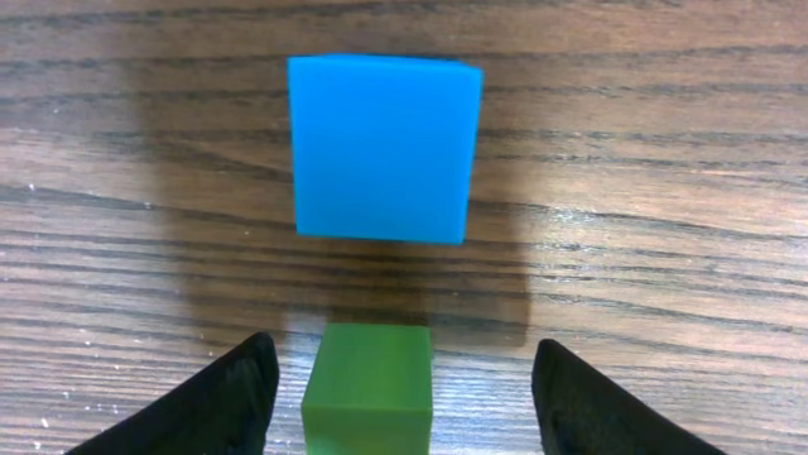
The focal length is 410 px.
Is the flat-topped blue cube at (x=385, y=109) positioned less than 12 cm from the arm's fingertips? True or false?
Answer: true
The gripper tips — how far from the green cube at (x=366, y=406)?
Answer: Around 2.1 cm to the green cube at (x=366, y=406).
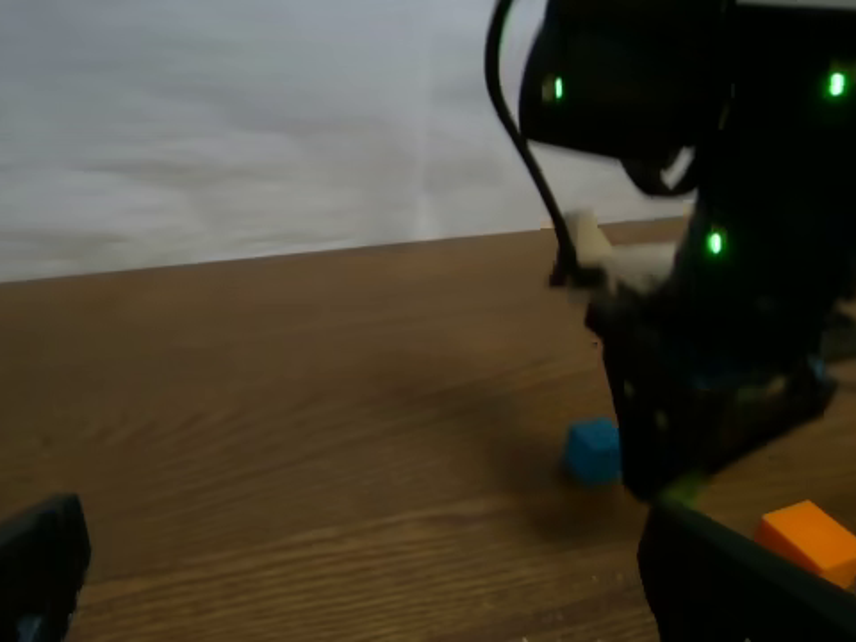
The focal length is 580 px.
Is the orange cube at (x=799, y=534) positioned less than 32 cm from the arm's fingertips? True or false?
Answer: true
The gripper tips — how far from the blue cube at (x=592, y=462)?
Answer: Around 28.8 cm to the blue cube at (x=592, y=462).
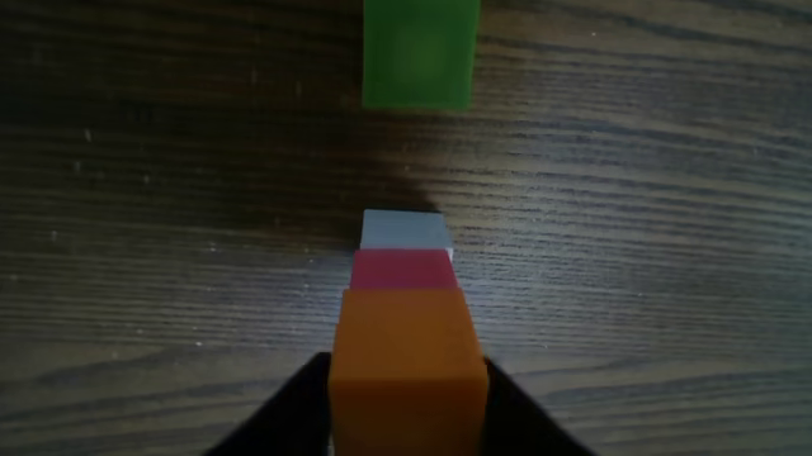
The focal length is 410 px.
Is the green cube at (x=419, y=31) positioned less than 4 cm from the arm's fingertips? True or false?
Answer: false
The gripper tips — how far from the orange cube at (x=407, y=369)?
Answer: Around 3.0 cm to the orange cube at (x=407, y=369).
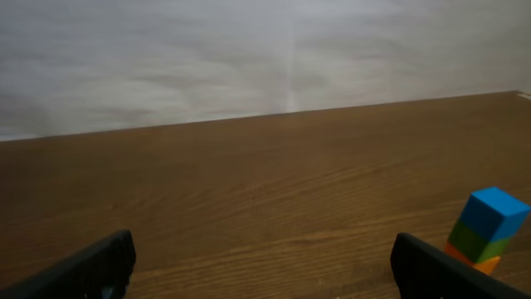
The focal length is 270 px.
Is the blue cube positioned less than 30 cm from the arm's fingertips? True or false?
Answer: true
